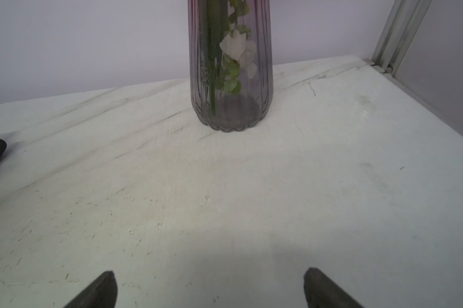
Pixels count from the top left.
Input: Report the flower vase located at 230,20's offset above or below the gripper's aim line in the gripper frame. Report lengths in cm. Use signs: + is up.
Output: +11.8
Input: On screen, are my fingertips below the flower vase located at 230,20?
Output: yes
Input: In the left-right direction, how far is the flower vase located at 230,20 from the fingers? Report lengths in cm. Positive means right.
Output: +1.8
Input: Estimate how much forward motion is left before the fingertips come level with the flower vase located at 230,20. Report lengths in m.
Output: 0.147
